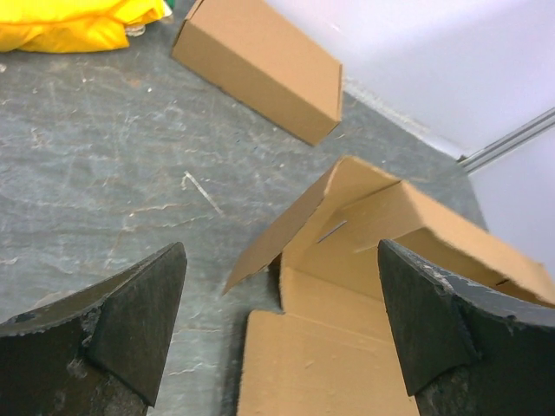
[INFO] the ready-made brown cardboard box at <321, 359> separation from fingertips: 11 in.
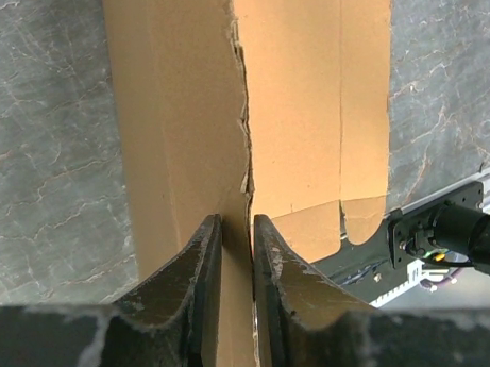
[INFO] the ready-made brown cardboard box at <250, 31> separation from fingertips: 10 in.
